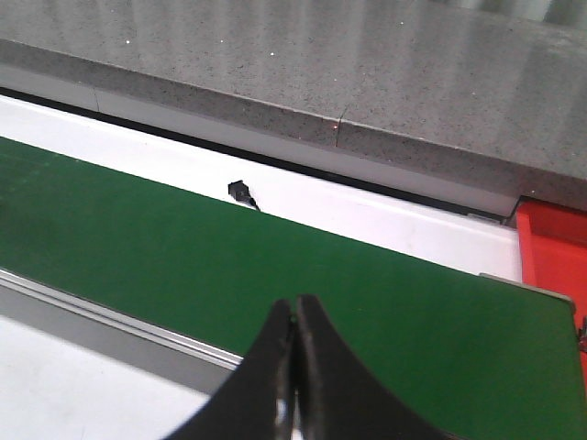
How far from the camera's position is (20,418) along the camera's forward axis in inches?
13.36

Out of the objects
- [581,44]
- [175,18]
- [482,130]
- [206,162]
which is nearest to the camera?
[482,130]

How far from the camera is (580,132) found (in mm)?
562

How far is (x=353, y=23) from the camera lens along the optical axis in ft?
2.68

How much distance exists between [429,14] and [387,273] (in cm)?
70.9

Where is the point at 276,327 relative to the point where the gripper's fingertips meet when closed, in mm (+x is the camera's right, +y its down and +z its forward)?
(-6, -7, -21)

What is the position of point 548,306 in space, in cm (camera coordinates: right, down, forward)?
(21.0, 8.0, 37.2)

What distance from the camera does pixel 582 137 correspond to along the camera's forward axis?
0.55 metres

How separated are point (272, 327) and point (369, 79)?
23.04 inches

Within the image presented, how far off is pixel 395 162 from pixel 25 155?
0.41 m

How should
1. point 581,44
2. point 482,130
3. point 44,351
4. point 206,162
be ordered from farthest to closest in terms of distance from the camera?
point 581,44
point 206,162
point 482,130
point 44,351

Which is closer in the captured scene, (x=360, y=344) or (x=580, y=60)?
(x=360, y=344)

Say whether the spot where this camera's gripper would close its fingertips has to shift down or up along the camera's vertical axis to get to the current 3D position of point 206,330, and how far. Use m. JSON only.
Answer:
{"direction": "down", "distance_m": 0.056}

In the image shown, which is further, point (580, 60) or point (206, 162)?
point (580, 60)

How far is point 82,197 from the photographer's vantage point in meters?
0.43

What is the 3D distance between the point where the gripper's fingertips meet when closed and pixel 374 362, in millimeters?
225

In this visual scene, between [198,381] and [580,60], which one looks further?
[580,60]

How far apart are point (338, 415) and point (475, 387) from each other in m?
0.29

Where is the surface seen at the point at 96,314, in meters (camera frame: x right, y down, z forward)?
(-0.147, 0.080, 0.345)

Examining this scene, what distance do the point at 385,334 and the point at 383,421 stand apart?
289mm

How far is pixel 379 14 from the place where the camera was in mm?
871

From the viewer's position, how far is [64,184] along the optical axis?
444mm

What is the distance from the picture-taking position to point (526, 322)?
0.36m

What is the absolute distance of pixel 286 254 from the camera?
0.39 m

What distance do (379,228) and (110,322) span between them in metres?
0.32

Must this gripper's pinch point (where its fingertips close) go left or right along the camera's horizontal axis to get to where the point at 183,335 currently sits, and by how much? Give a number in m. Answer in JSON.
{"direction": "left", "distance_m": 0.080}

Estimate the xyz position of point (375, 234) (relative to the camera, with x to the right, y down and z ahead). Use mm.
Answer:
(99, 29, 529)
